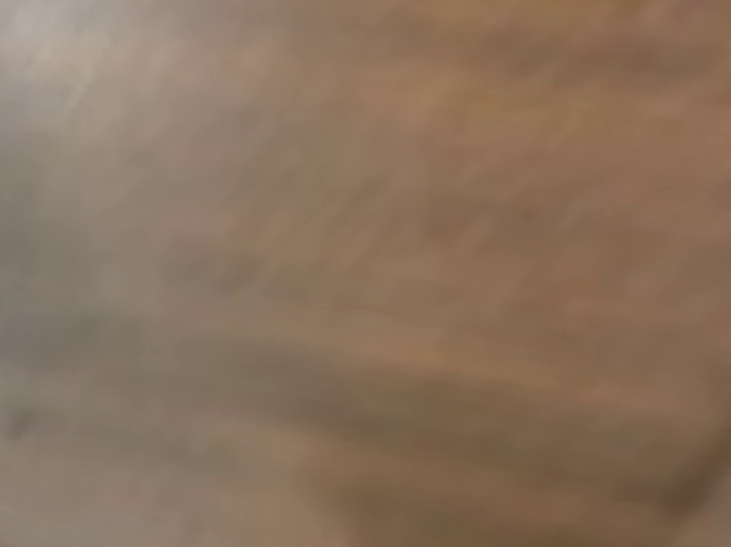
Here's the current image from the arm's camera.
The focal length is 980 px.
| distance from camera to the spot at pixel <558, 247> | 16 cm |
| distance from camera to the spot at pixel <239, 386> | 17 cm |
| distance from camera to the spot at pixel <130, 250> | 17 cm |
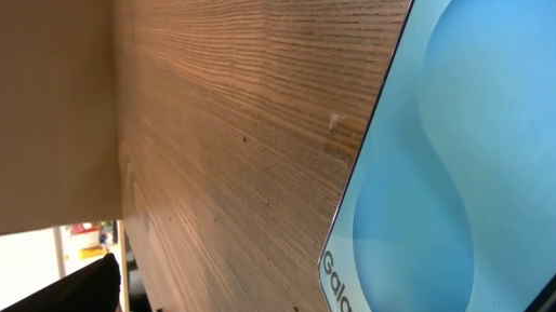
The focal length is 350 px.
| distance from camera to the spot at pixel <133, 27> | 50 cm |
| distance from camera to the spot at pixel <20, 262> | 231 cm |
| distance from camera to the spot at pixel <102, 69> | 75 cm |
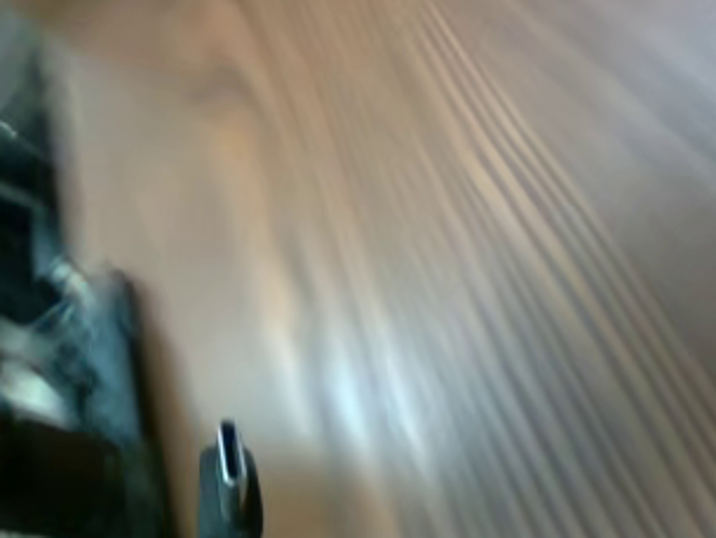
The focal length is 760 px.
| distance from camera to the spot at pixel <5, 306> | 216 cm |
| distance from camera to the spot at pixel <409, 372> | 31 cm |
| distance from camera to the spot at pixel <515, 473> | 27 cm |
